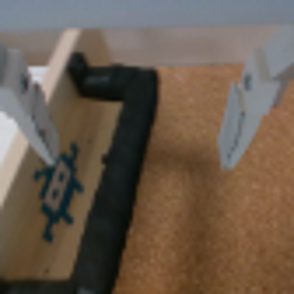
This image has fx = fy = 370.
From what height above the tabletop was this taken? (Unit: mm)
The lens's height over the tabletop is 382 millimetres.
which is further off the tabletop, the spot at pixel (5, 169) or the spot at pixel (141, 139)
Of the spot at pixel (5, 169) and the spot at pixel (141, 139), the spot at pixel (5, 169) is higher.
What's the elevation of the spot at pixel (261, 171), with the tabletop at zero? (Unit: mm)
Measured up from the tabletop, the spot at pixel (261, 171) is at 0 millimetres.
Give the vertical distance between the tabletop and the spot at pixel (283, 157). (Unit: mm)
Measured up from the tabletop, the spot at pixel (283, 157) is at 0 millimetres.
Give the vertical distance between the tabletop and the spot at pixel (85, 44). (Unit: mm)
Relative to the tabletop, the height of the spot at pixel (85, 44) is 156 millimetres.
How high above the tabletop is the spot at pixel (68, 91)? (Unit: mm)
The spot at pixel (68, 91) is 154 millimetres above the tabletop.
